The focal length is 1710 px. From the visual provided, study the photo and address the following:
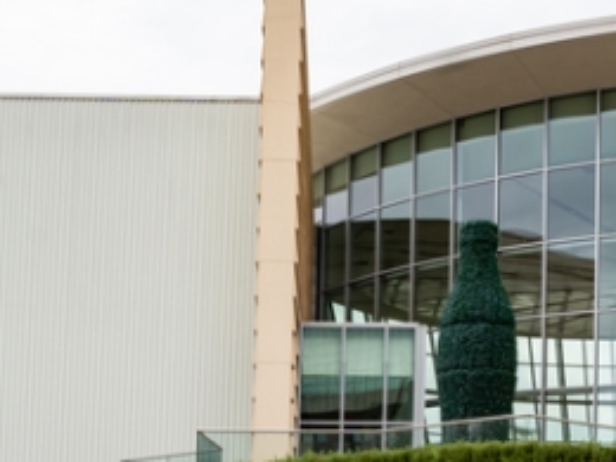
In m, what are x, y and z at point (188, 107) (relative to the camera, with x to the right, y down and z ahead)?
(-2.61, -2.69, 37.26)

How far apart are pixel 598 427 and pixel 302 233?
1636 cm

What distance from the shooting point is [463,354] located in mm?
26302

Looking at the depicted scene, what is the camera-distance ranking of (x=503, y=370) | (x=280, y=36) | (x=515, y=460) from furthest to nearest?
(x=280, y=36), (x=503, y=370), (x=515, y=460)

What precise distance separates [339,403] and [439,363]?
8300mm

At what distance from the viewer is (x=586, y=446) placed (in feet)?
66.4

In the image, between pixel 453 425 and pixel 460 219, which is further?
pixel 460 219

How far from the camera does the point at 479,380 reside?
85.5 ft

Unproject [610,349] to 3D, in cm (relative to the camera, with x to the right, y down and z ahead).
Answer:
(602, 237, 3495)

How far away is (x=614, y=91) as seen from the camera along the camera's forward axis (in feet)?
117

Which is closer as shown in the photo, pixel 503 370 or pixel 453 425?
pixel 453 425

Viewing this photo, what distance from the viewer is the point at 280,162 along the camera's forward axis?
3419 centimetres

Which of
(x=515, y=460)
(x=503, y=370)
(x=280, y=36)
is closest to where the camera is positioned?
(x=515, y=460)

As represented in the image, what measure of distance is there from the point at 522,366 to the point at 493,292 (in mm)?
9927

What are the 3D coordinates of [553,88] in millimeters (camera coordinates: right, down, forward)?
(5075, -2957, 36083)

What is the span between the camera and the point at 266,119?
34088mm

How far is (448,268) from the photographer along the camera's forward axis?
1474 inches

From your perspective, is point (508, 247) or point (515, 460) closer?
point (515, 460)

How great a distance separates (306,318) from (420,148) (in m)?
4.83

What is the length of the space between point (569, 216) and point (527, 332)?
8.38 feet

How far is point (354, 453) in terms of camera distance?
70.8 feet

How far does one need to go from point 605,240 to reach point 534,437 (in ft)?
48.8

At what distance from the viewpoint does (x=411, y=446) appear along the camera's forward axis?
21.6 m
